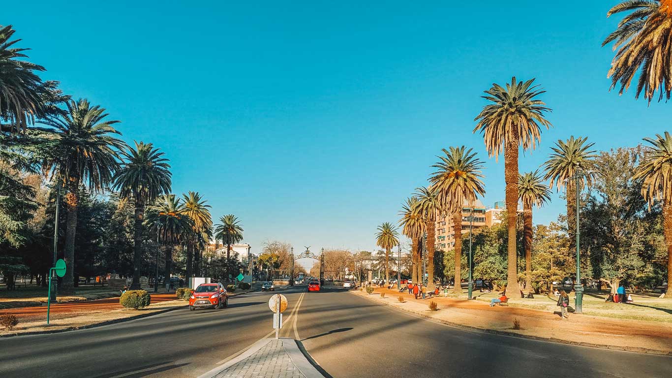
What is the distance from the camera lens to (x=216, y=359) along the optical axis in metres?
11.8

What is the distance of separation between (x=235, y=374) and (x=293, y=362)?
170 cm

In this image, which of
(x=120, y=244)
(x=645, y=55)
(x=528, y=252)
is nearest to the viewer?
(x=645, y=55)

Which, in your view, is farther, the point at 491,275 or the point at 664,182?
the point at 491,275

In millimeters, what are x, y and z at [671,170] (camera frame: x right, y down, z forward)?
(29285, -1652, 39219)

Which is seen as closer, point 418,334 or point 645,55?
point 418,334

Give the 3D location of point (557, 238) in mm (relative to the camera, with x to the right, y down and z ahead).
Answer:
(27109, 6048, 55000)

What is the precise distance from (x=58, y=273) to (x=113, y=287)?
51187mm

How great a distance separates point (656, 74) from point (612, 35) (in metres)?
3.37

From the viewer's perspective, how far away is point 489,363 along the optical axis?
11828 millimetres

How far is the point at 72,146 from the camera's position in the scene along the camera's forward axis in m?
42.9

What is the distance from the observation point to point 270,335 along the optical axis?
53.4 feet

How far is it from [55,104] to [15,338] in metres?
33.0

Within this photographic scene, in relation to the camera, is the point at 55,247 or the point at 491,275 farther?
the point at 491,275

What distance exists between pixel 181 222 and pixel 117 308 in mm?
32960

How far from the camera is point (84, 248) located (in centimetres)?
5841

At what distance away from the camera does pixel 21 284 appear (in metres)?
73.7

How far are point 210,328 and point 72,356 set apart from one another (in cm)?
779

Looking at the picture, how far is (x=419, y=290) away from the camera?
52969 mm

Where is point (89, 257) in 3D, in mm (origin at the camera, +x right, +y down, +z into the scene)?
(-33384, 9286, 60844)

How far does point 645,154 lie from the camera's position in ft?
164

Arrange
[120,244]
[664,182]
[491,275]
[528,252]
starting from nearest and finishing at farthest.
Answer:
[664,182] < [528,252] < [491,275] < [120,244]

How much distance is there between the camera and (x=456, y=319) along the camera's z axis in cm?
2570
